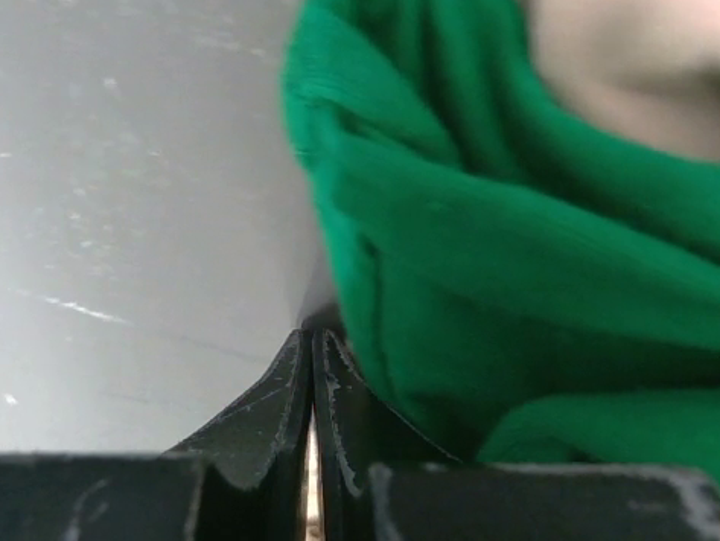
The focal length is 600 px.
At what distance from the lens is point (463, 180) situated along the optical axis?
95mm

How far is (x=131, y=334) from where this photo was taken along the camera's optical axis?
16.0 centimetres

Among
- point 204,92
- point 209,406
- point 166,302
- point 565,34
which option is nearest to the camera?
point 565,34

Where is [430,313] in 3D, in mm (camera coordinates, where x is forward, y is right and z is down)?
(123, 14, 9)

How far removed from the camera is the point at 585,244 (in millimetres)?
96

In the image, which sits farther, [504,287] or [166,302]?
[166,302]

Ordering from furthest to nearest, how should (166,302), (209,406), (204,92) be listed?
(209,406) → (166,302) → (204,92)

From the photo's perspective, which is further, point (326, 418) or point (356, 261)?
point (356, 261)

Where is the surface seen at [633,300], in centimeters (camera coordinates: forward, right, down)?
(10.2, 4.6, 0.5)

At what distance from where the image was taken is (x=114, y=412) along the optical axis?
0.626 feet

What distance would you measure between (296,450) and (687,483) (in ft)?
0.168

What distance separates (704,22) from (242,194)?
0.083 m

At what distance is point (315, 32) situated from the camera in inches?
3.51

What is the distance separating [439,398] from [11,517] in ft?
0.372

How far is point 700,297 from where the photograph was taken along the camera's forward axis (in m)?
0.097

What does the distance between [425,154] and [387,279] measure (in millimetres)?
31

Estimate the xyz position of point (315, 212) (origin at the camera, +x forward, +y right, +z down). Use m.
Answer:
(0.121, -0.009, -0.012)

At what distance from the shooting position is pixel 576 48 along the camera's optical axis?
8.7 cm

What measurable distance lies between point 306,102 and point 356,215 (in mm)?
21

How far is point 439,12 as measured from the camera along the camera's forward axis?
3.45 inches

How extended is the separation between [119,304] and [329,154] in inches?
3.31

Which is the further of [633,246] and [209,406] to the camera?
[209,406]

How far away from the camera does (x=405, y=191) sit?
3.81 inches
